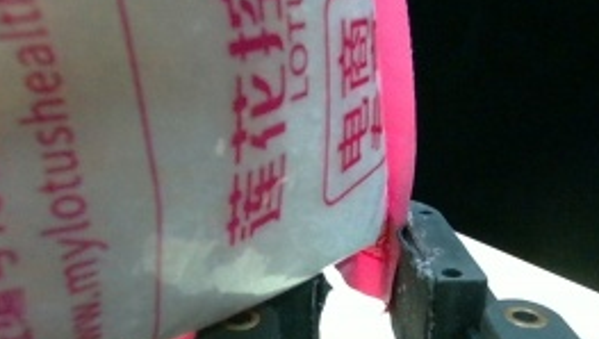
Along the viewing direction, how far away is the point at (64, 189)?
5.0 centimetres.

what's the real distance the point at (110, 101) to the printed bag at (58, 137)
0.6 centimetres.

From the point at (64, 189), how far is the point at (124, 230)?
0.8 centimetres.

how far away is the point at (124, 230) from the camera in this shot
5.5 centimetres.

